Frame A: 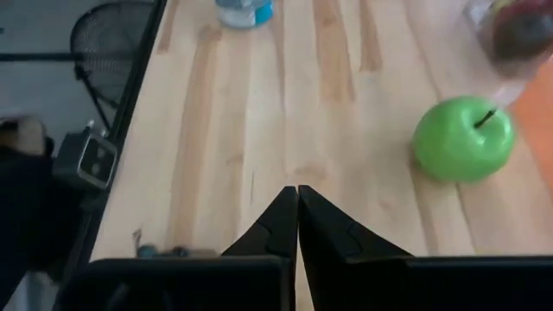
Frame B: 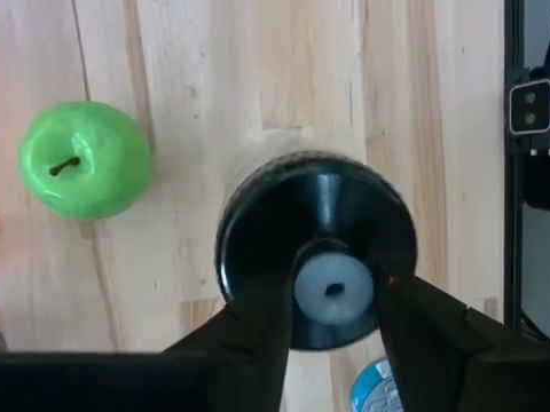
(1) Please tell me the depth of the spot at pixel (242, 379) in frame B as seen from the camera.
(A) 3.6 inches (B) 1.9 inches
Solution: B
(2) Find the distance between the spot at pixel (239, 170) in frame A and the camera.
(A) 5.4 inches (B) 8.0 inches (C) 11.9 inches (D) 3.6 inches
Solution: C
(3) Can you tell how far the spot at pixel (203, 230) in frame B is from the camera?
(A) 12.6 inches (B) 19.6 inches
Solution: A
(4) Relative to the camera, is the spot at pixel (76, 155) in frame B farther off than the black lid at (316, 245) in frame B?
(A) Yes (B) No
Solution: A
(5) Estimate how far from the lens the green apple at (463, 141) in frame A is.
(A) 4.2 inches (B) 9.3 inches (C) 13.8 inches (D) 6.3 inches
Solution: B
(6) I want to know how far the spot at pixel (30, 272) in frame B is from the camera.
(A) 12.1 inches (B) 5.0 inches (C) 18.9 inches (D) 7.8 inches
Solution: A
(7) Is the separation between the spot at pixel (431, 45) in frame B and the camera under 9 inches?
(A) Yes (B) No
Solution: B
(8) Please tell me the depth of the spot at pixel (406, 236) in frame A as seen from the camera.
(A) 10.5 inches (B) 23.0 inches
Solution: A
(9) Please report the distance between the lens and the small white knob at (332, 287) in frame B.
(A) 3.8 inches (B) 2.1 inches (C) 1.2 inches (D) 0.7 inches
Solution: A
